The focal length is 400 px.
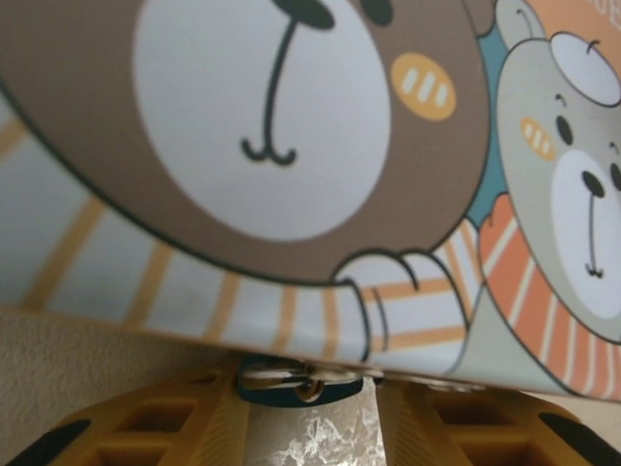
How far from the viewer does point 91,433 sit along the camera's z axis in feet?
0.199

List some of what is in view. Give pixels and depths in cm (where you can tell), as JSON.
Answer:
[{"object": "orange-and-teal cartoon-bear box", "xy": [291, 141], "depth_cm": 3.6}, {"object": "tiny dark blue-teal padlock", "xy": [301, 381]}]

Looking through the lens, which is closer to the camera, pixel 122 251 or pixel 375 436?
pixel 122 251

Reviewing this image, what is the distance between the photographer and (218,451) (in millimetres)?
66

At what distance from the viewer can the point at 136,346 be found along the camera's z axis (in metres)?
0.089

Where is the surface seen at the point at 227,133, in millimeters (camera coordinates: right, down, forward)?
(-7, -8, 34)

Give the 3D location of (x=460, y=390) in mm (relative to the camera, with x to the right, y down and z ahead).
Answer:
(27, 28, 71)

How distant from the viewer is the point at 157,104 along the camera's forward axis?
0.105 ft

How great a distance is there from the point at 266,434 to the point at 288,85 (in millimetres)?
92

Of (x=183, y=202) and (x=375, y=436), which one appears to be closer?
(x=183, y=202)

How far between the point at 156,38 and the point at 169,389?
63 millimetres

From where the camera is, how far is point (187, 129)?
0.107ft

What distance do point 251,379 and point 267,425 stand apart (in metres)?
0.037

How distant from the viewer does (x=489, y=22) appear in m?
0.051

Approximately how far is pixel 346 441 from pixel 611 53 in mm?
108

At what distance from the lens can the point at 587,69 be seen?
2.40 inches

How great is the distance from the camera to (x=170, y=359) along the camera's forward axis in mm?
92
